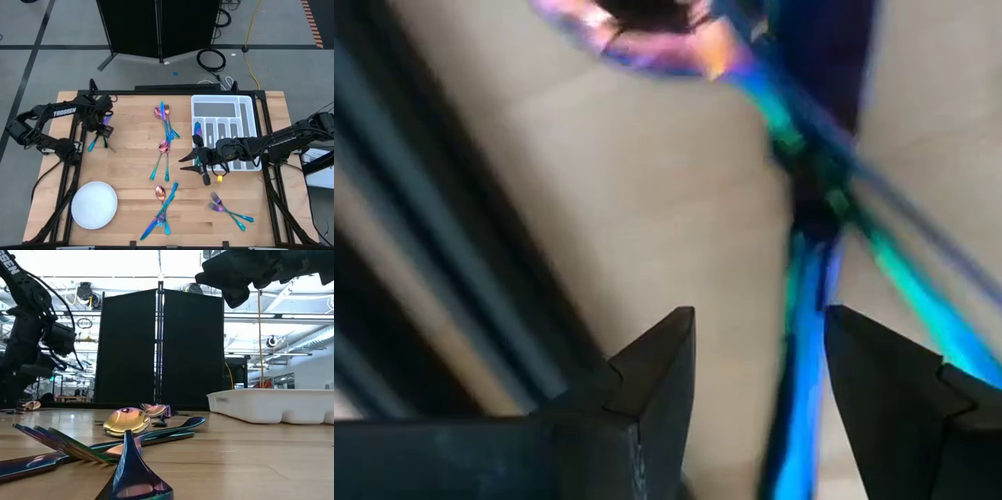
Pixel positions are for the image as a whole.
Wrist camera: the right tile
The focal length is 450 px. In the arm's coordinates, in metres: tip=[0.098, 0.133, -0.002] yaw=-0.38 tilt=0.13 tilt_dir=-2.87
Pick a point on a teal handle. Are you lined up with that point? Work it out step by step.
Teal handle: pixel (802, 347)
Spot straight below the gripper: (765, 301)
Gap right in the picture ≈ 0.011 m
Gap up in the picture ≈ -0.014 m
Picture right, in the arm's axes = (cos(yaw), sin(yaw)) = (cos(-0.38), sin(-0.38)) = (0.929, -0.371)
Picture up, in the arm's axes = (-sin(yaw), cos(yaw)) = (0.371, 0.929)
Move = gap right · picture right + gap up · picture up = 0.011 · (0.929, -0.371) + (-0.014) · (0.371, 0.929) = (0.005, -0.017) m
Target = tip + move = (0.098, 0.133) + (0.005, -0.017) = (0.103, 0.116) m
Distance to move = √(0.005² + (-0.017)²) = 0.018 m
Lined up (within 0.02 m)? 0.018 < 0.02, so yes
